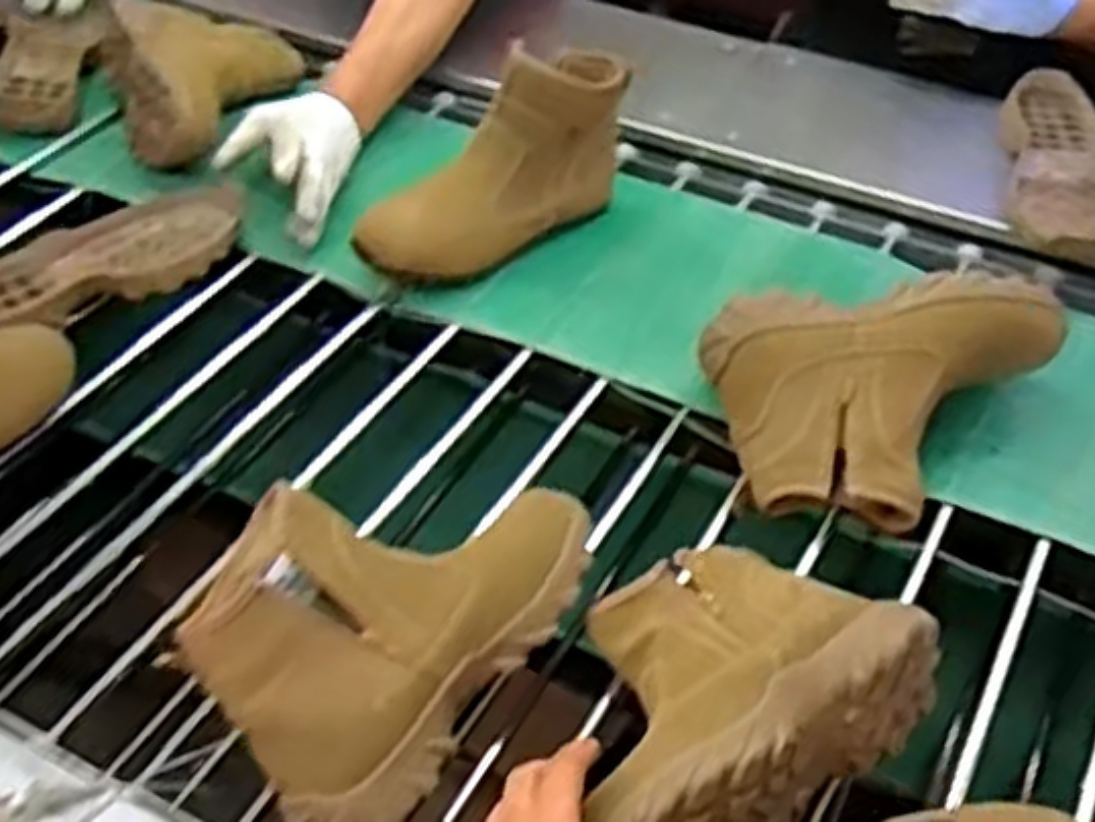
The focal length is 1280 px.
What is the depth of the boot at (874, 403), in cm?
95.0
